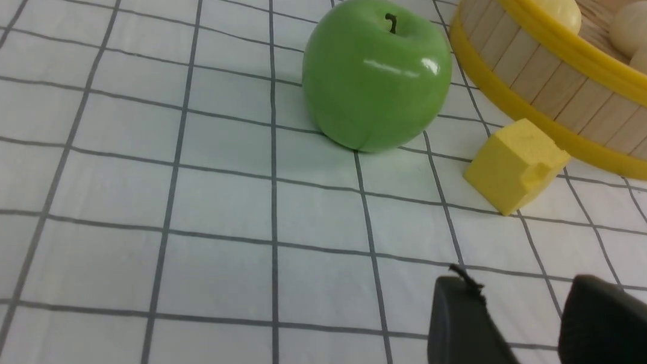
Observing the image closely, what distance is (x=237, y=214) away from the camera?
25.0 centimetres

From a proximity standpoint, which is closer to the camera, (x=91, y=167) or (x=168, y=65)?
(x=91, y=167)

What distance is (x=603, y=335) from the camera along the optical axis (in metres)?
0.100

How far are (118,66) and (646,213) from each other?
33.0cm

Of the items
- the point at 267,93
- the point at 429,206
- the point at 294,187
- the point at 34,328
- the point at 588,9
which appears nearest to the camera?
the point at 34,328

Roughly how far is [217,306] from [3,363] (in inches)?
2.95

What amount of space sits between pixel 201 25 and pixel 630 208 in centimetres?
29.3

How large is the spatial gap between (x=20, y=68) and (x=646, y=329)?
0.932ft

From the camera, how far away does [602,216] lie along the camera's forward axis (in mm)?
335

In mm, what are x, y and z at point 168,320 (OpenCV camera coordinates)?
(-59, 53, 206)

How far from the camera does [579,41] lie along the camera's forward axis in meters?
0.331

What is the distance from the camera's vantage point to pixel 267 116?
0.303 meters

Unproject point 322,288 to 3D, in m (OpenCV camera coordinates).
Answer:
(0.000, 0.046, 0.237)

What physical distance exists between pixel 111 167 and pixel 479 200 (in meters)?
0.196

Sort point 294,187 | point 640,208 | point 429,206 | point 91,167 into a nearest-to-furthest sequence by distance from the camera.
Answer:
1. point 91,167
2. point 294,187
3. point 429,206
4. point 640,208

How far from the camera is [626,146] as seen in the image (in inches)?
14.01

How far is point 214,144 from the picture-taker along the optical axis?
27.6 cm

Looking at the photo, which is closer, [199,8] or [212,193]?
[212,193]

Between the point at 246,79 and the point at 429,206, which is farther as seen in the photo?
the point at 246,79

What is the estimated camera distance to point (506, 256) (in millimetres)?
286

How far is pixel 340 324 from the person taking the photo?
228 mm

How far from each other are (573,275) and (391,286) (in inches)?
4.29

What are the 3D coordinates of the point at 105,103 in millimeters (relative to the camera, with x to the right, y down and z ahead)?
(-110, -39, 272)
